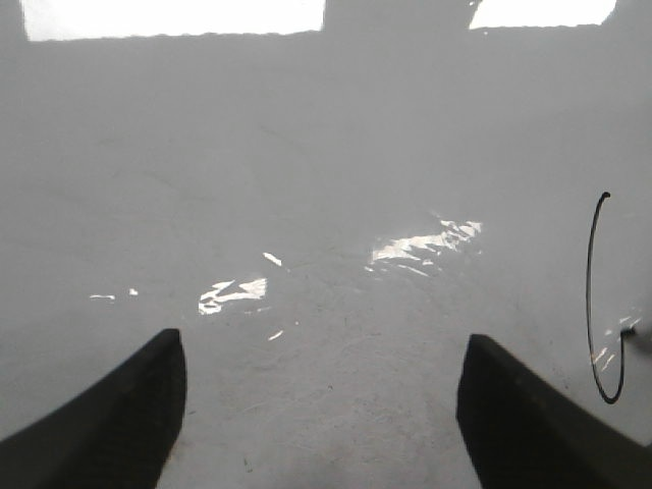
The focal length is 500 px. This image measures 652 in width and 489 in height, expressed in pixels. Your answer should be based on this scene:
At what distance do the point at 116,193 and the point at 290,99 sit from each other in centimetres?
7.6

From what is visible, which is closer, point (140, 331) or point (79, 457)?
point (79, 457)

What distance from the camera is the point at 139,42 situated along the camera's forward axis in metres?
0.179

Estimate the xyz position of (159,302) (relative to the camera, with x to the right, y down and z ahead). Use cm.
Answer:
(-5.8, 2.7, 17.4)

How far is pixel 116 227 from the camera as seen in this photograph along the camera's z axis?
170 mm

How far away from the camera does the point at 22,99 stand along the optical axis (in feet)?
0.532

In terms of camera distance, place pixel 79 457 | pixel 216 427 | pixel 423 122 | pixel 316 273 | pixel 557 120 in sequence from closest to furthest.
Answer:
pixel 79 457 < pixel 216 427 < pixel 316 273 < pixel 423 122 < pixel 557 120

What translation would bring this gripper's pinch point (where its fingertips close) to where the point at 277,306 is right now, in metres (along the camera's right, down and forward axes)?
(-0.018, -0.002, 0.076)

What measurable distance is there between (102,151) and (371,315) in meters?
0.119

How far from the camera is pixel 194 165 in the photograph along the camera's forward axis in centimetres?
18.3

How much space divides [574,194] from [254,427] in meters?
0.202

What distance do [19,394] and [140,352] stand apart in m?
0.086

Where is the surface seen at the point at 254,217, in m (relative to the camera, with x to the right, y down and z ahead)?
(-0.028, -0.002, 0.191)

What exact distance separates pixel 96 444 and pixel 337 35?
7.34 inches

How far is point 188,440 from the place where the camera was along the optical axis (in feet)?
0.571

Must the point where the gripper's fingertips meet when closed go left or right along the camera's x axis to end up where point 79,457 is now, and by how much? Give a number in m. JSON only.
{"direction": "left", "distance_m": 0.032}

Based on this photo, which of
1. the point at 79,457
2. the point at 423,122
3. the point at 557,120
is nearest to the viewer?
the point at 79,457

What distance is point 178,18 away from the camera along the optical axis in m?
0.186

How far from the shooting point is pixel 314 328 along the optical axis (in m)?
0.197

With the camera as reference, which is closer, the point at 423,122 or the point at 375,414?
the point at 375,414

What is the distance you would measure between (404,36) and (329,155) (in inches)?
2.80

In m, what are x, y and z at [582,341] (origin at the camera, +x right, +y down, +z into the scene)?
(0.132, 0.061, 0.263)

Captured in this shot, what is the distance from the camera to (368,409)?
20.4 cm

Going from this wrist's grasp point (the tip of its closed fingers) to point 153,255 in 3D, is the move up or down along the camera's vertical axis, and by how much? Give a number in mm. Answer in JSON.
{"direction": "up", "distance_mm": 22}

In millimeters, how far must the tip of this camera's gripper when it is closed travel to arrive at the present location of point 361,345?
92

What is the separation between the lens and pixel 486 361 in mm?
100

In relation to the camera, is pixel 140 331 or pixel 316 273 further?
pixel 316 273
